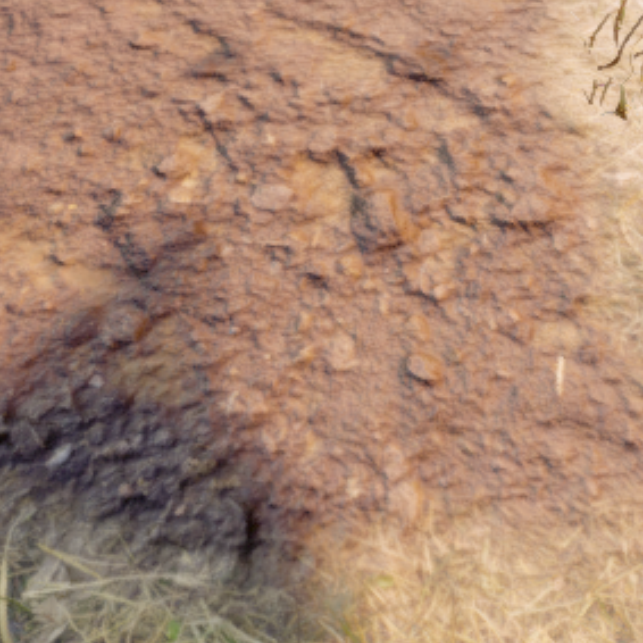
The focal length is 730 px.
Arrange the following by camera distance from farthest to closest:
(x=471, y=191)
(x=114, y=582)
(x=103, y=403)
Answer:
(x=471, y=191) > (x=103, y=403) > (x=114, y=582)

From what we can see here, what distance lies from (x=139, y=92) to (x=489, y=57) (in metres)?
2.17

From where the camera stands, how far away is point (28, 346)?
131 inches

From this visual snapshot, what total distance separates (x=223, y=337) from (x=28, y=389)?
0.86m

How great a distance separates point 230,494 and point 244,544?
0.20m

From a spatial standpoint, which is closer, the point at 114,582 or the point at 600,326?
the point at 114,582

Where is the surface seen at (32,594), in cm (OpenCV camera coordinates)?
(-105, 96, 280)

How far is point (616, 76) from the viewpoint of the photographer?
168 inches

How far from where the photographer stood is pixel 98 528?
2919 millimetres

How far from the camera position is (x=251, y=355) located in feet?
10.8

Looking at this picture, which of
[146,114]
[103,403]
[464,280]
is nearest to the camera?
[103,403]

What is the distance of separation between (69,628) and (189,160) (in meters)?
2.29

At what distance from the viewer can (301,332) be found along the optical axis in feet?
11.0

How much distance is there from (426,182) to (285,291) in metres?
1.01

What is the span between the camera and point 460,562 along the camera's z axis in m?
2.85

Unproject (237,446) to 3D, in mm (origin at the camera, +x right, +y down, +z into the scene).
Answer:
(-347, 485, 3081)

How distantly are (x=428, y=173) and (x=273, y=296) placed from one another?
3.68ft

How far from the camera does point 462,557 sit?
113 inches

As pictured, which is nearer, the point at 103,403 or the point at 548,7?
the point at 103,403

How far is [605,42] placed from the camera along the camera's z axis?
4.44 meters

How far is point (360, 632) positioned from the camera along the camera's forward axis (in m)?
2.74

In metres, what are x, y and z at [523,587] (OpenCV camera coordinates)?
(0.73, 0.93, 2.81)

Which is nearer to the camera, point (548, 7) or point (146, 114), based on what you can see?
point (146, 114)
